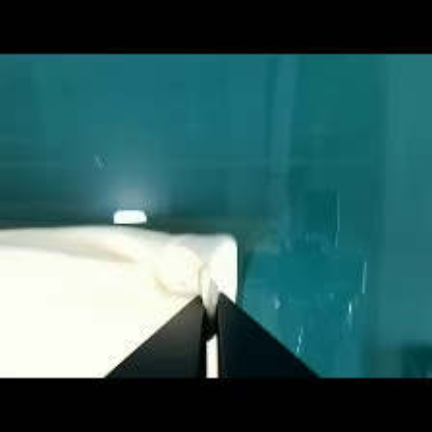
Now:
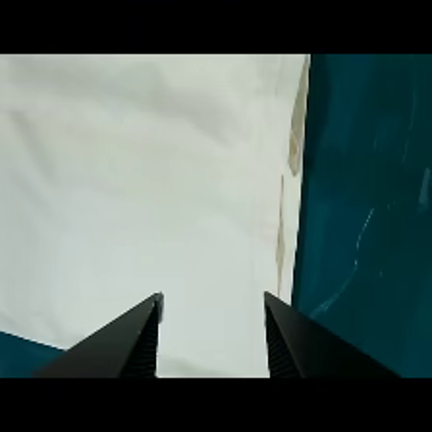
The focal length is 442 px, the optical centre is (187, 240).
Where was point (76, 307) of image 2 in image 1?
out of view
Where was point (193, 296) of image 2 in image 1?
out of view
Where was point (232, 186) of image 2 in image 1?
out of view
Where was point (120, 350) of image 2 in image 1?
on the gripper
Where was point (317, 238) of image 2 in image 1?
out of view
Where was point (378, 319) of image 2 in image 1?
out of view
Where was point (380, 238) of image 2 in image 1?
out of view
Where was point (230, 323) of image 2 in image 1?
out of view
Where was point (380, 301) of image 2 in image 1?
out of view
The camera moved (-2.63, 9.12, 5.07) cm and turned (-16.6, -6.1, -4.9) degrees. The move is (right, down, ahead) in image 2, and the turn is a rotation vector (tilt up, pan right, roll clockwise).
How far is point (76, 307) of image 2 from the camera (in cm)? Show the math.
Match in image 1: out of view, so can't triangulate
Depth ≈ 38.7 cm
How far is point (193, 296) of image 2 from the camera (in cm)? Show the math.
Match in image 1: out of view, so can't triangulate
Depth ≈ 34.2 cm
